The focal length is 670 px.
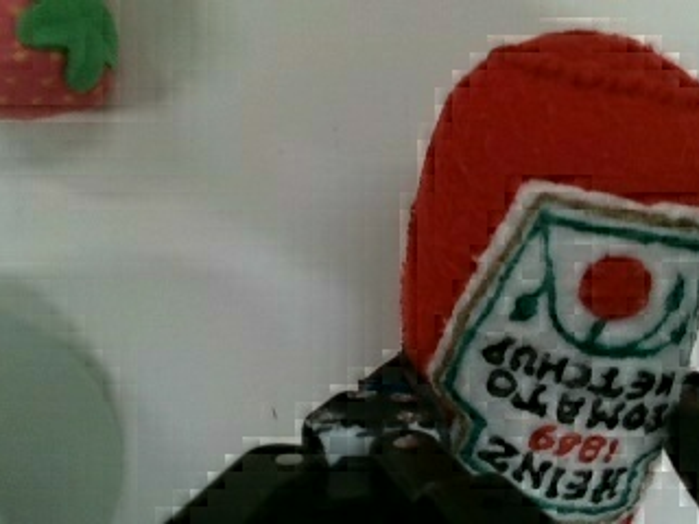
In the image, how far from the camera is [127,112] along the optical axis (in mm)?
208

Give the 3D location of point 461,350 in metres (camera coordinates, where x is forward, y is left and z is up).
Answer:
(0.137, -0.023, -0.018)

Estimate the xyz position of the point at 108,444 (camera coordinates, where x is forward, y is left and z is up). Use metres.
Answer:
(0.207, 0.071, -0.054)

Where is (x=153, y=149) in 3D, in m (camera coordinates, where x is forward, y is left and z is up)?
(0.207, 0.058, 0.034)

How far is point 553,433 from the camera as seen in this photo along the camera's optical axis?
0.135 m

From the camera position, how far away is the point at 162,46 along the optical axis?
0.682 ft

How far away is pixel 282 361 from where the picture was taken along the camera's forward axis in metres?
0.202

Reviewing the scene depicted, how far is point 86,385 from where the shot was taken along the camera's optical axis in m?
0.207

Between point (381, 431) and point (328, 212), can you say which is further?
point (328, 212)

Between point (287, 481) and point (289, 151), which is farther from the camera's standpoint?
point (289, 151)

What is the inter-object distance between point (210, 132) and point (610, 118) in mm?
122

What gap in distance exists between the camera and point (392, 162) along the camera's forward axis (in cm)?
20.1

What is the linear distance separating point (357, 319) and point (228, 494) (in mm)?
106

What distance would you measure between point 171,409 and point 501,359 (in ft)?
0.367

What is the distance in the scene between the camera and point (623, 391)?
0.437 ft

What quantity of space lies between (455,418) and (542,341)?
24 millimetres

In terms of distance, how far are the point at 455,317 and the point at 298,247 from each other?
0.250ft

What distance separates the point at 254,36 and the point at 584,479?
15.3cm

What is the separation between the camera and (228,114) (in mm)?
206

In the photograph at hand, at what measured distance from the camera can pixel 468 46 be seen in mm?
202

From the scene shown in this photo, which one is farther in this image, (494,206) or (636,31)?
(636,31)
